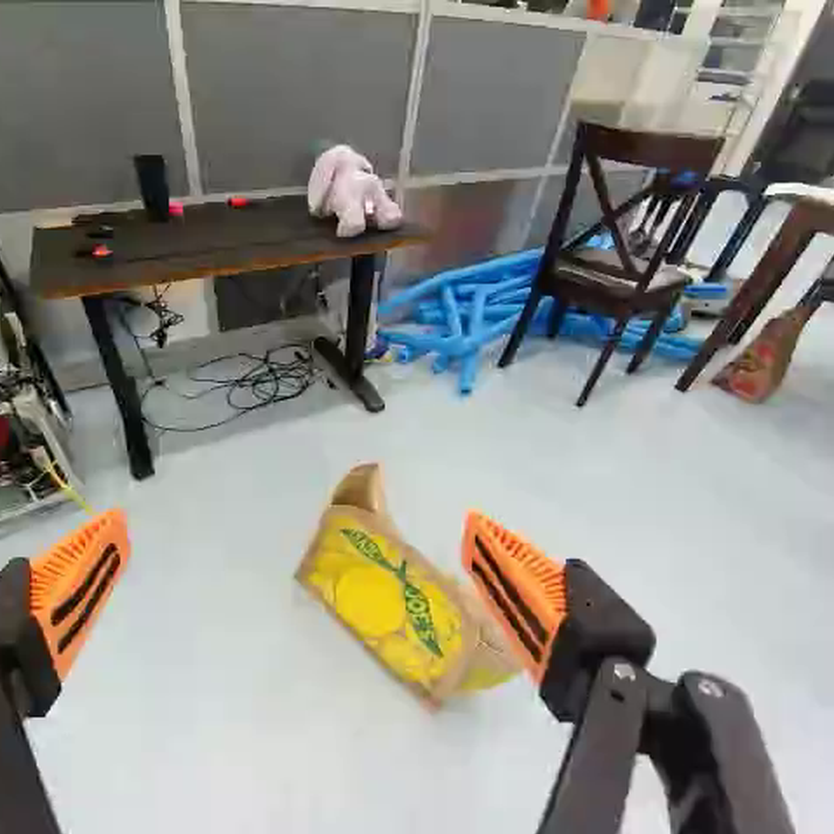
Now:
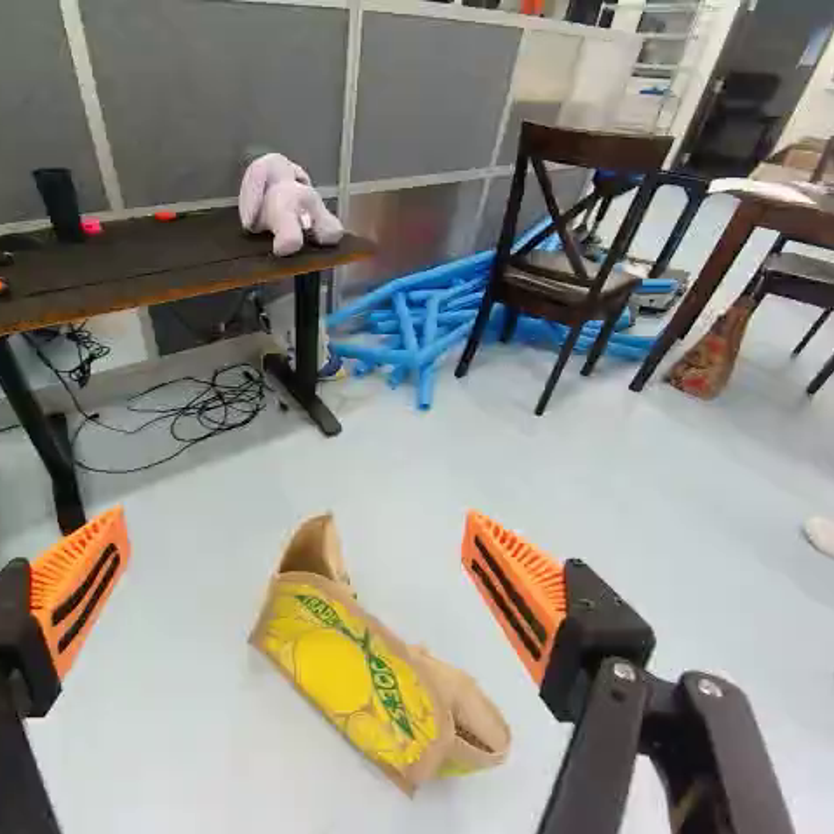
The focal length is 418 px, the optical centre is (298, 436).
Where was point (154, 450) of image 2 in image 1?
[211, 414]
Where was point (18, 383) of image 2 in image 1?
[109, 340]
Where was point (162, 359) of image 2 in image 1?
[222, 335]
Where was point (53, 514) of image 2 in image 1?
[126, 460]
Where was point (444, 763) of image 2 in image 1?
[469, 676]
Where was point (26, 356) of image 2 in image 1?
[113, 319]
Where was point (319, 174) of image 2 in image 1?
[381, 168]
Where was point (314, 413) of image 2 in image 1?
[359, 391]
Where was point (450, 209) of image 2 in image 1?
[504, 207]
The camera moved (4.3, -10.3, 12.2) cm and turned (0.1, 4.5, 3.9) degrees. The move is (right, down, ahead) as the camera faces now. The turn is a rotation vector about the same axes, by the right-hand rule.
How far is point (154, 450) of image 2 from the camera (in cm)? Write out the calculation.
Match in image 1: (211, 414)
Lens distortion: small
With the camera's turn undone = (211, 414) rotated by (-0.1, -4.5, -3.9) degrees = (175, 422)
Shift in y = 422 - 450 = -28 px
Pixels from centre = 422 - 436 = -14 px
Depth = (focal length * move down - pixels from centre * move ahead) / shift = (418 * (-10.3) - (-14) * 12.2) / (-28) = (-4305.4 - (-170.8)) / (-28) = -4134.6 / (-28) = 147.7 cm
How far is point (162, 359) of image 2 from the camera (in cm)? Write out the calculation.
Match in image 1: (222, 335)
Lens distortion: small
With the camera's turn undone = (222, 335) rotated by (-0.1, -4.5, -3.9) degrees = (181, 341)
Shift in x = 181 - 162 = 19 px
Pixels from centre = 181 - 298 = -117 px
Depth = (focal length * move right - pixels from centre * move ahead) / shift = (418 * 4.3 - (-117) * 12.2) / 19 = (1797.4 - (-1427.4)) / 19 = 3224.8 / 19 = 169.7 cm
